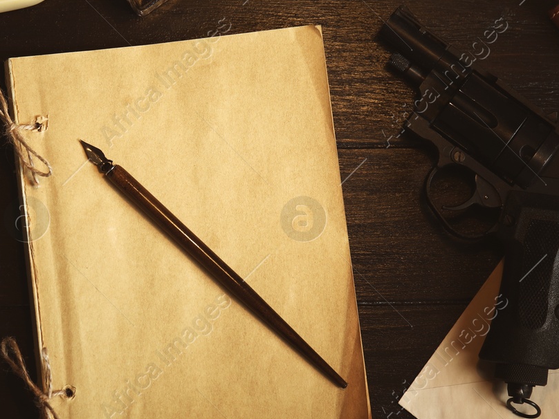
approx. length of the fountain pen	17 cm.
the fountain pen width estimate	1 cm.
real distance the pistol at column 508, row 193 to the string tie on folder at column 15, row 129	23 cm.
